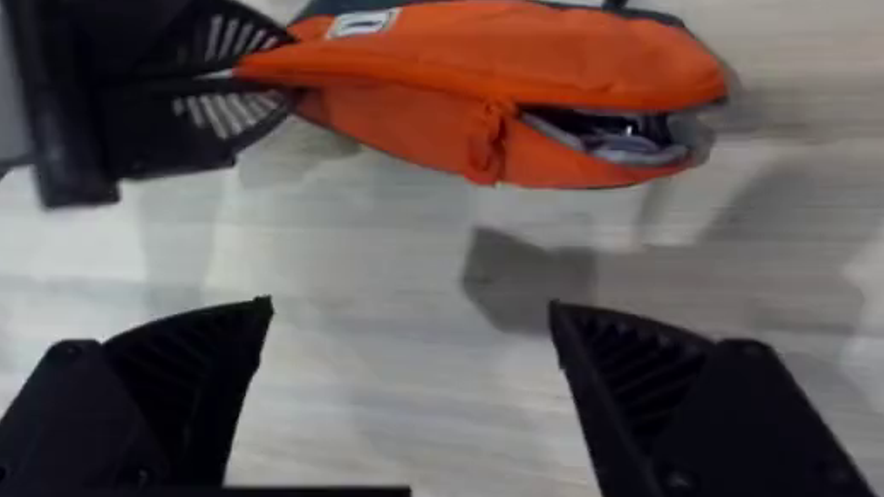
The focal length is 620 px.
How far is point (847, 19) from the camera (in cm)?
26.9
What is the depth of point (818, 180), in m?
0.281
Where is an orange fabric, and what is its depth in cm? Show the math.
Pixel: (424, 84)
Edge pixels: (237, 74), (700, 105)
Size in the image = sqrt((700 - 237)^2 + (105 - 74)^2) = 464 px
Actual size ≈ 20.3 cm
Depth = focal length * actual size / size in the image = 620 * 20.3 / 464 = 27.1 cm
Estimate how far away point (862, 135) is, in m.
0.272
